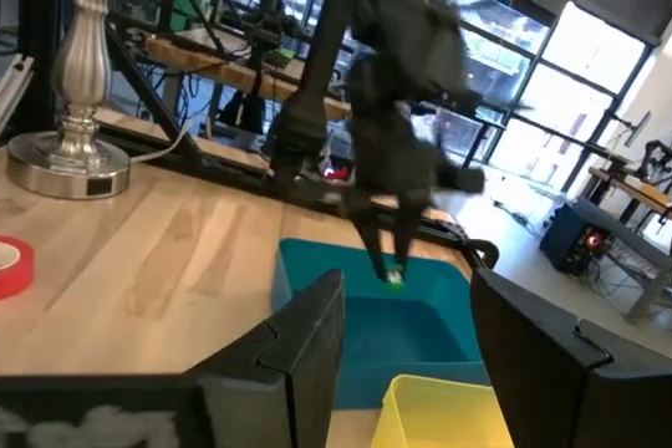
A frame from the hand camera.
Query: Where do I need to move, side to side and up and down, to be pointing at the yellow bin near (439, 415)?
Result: 45 millimetres to the right and 240 millimetres down.
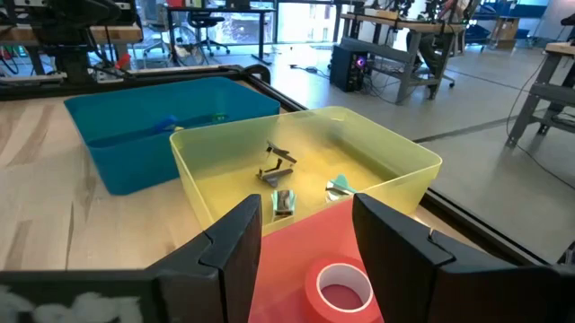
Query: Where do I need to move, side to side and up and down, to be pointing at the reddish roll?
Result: 29 millimetres to the right and 112 millimetres down.
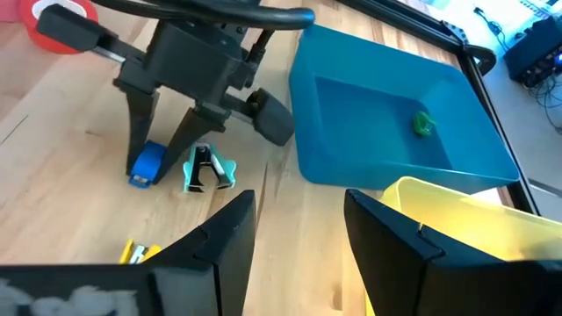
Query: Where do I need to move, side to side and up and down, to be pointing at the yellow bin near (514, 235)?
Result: 266 millimetres to the right and 148 millimetres down.
